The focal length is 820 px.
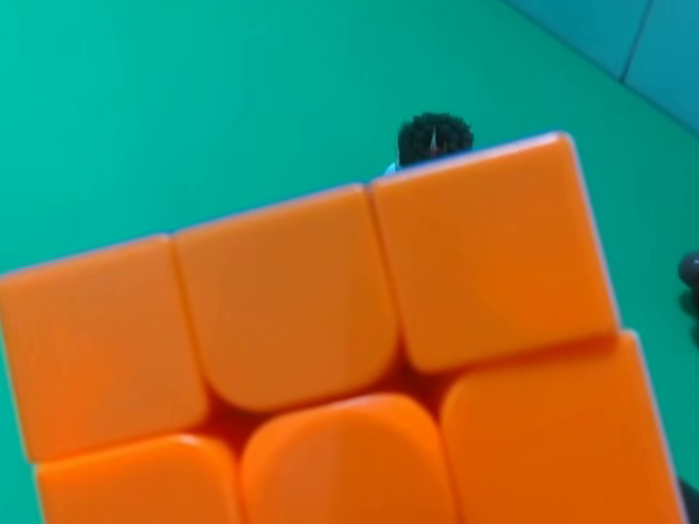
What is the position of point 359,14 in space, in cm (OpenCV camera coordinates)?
(0.6, -15.7, 52.5)

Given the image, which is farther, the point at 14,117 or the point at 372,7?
the point at 372,7

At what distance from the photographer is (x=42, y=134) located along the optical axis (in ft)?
1.464

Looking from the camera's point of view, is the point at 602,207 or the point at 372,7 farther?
the point at 372,7

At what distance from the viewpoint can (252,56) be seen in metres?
0.495

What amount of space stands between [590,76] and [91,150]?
11.44 inches

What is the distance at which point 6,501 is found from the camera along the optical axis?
317 mm

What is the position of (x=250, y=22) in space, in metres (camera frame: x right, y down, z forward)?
(-0.062, -0.149, 0.515)

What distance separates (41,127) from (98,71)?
0.174 ft

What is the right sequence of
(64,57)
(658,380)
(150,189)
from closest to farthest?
(658,380), (150,189), (64,57)

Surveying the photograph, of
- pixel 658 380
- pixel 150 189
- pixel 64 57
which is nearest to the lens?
pixel 658 380

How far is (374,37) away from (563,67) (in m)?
0.116

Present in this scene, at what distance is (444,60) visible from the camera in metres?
0.501

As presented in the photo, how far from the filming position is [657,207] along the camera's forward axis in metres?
0.436

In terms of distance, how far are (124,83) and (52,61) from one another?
47 mm

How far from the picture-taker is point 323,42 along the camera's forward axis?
506 mm

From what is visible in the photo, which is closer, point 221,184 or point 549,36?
point 221,184

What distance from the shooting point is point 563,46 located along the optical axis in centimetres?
51.0

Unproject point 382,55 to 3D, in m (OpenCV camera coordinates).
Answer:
(0.020, -0.126, 0.502)

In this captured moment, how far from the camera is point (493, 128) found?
46.7cm

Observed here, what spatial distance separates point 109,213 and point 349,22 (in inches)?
8.01

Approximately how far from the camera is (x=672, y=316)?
39.5cm

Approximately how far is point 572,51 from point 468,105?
8.3 cm
